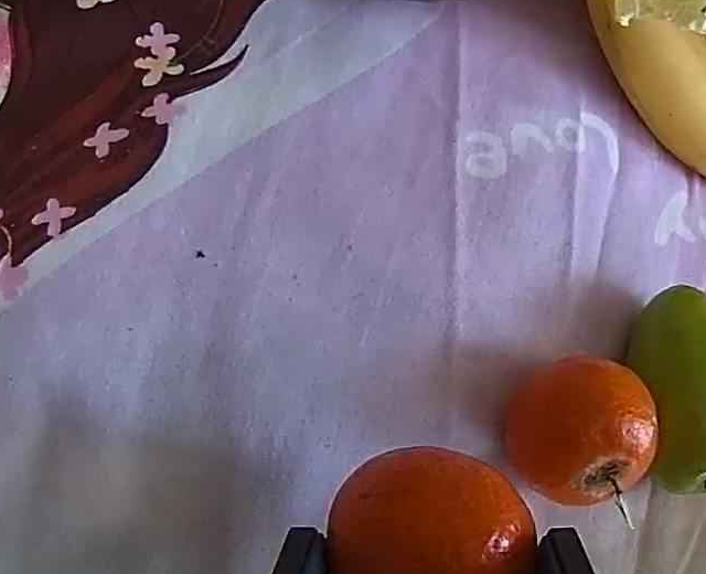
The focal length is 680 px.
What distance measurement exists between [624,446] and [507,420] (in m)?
0.03

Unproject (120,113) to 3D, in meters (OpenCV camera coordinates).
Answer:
(-0.062, -0.047, 0.170)

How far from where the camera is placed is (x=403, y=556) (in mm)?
102

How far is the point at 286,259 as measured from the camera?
167 millimetres

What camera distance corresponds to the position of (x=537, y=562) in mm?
107

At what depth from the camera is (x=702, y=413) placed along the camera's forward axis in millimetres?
154

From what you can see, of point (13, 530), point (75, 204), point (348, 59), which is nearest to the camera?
point (13, 530)

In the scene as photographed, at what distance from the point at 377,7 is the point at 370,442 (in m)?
0.13

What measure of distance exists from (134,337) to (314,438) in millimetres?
50

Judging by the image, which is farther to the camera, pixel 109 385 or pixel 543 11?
pixel 543 11

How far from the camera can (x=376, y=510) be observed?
0.352ft

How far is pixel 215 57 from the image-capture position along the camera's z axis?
180mm

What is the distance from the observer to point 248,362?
0.521 ft

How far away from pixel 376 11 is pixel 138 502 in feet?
0.50

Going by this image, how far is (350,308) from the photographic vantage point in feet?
0.55

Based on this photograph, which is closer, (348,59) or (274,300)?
(274,300)

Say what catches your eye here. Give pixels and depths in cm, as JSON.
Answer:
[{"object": "tangerine", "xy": [432, 546], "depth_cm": 10.2}]

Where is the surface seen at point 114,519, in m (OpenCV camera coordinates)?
(-0.056, 0.051, 0.142)
